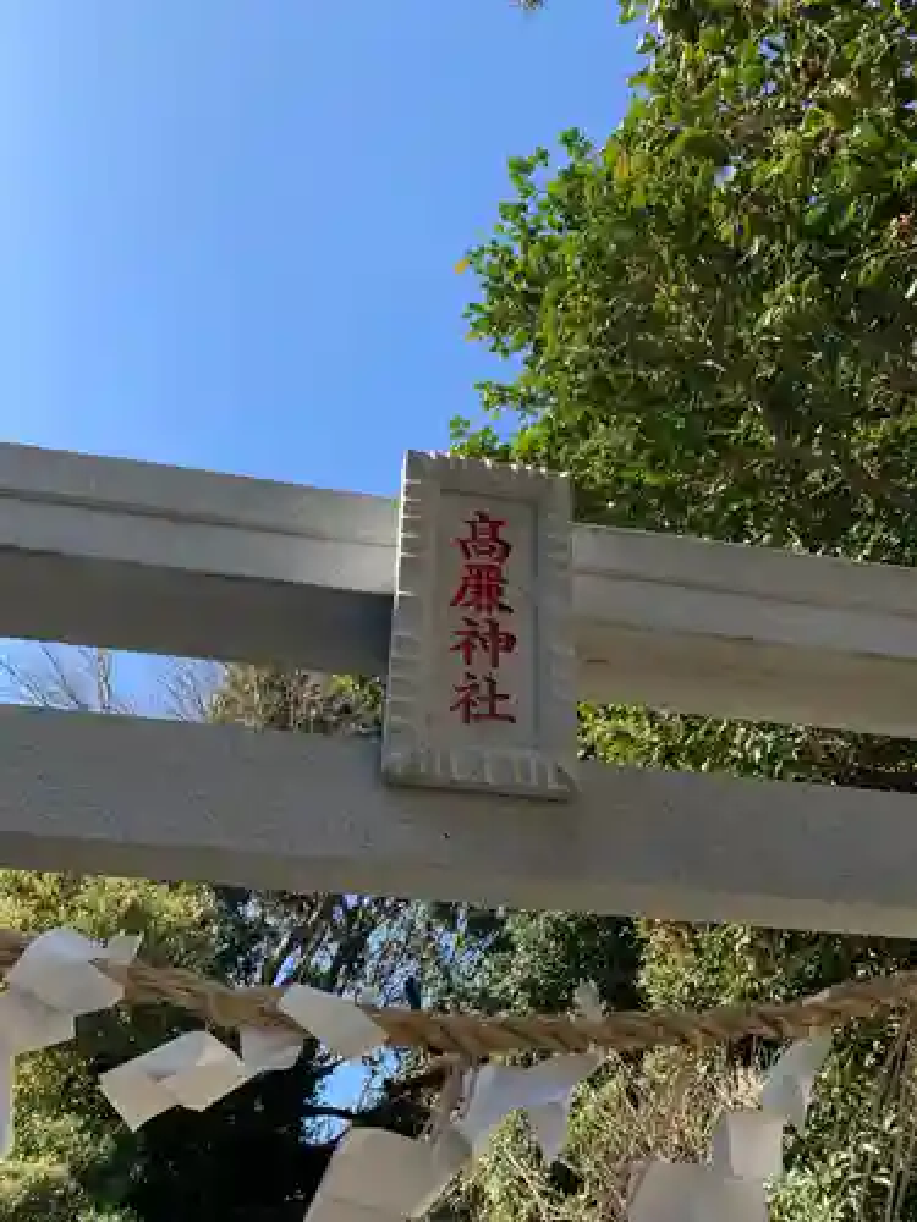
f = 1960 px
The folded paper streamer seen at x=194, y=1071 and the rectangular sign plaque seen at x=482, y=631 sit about 1.10 m from each other.
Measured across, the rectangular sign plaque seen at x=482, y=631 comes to 0.31 m.
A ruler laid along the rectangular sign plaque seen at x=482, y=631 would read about 0.56 m.
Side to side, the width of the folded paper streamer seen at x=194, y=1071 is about 0.10 m.
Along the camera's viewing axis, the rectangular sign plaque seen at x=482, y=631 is 3.38 m out.
